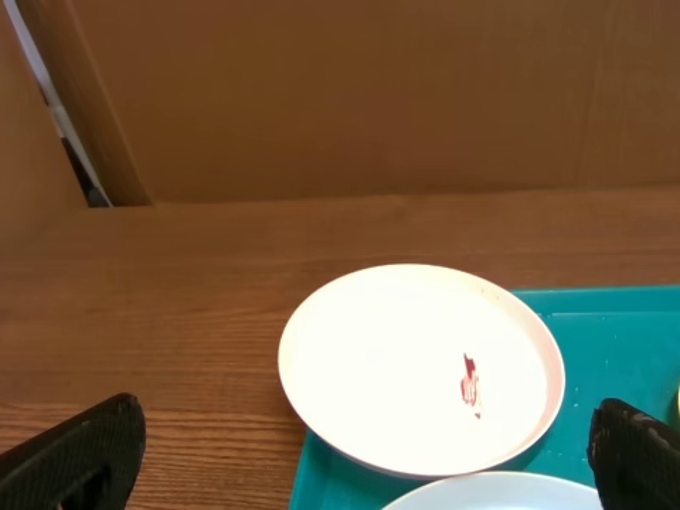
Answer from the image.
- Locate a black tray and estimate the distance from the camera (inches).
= no black tray in this image
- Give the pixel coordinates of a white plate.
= x=418, y=364
